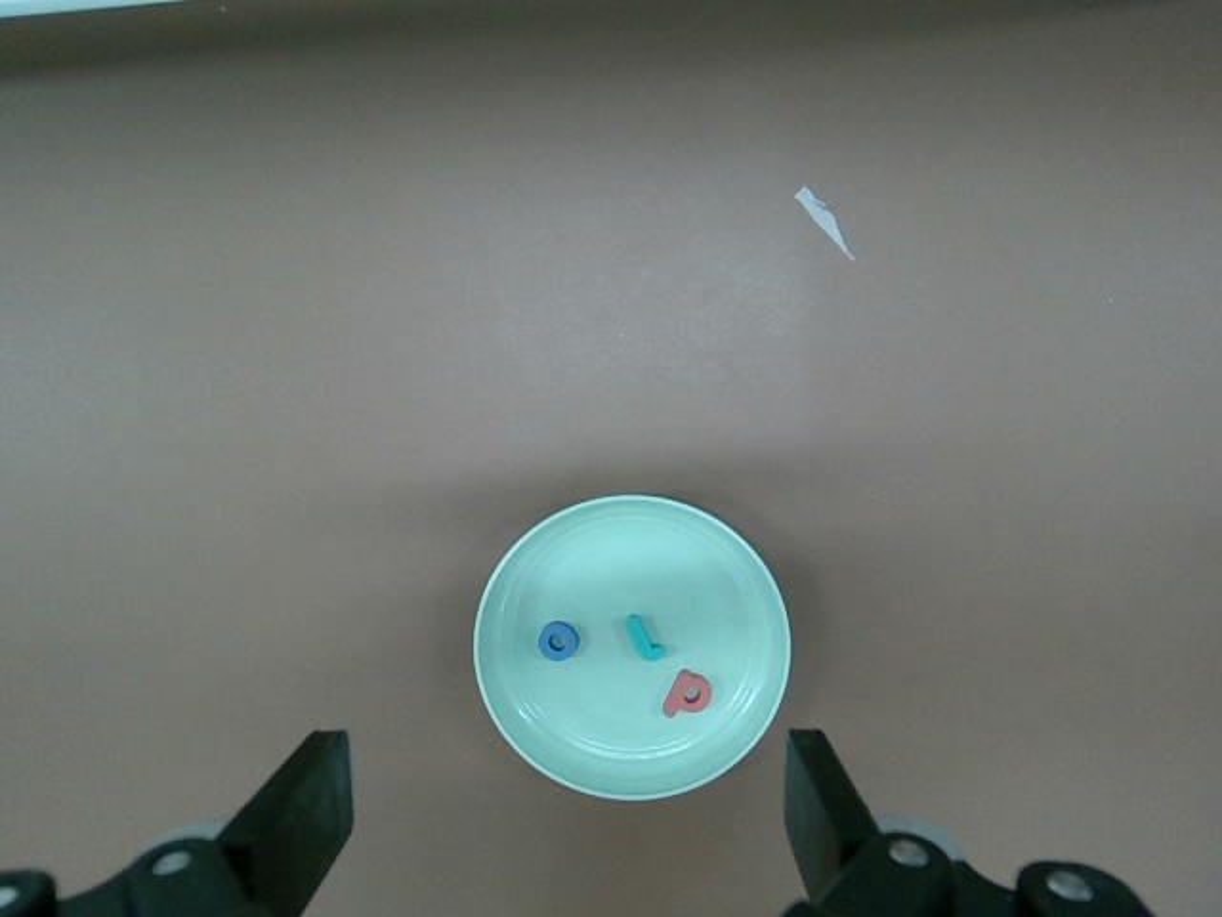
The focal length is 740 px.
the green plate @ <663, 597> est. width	19.6 cm.
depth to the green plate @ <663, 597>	47.8 cm.
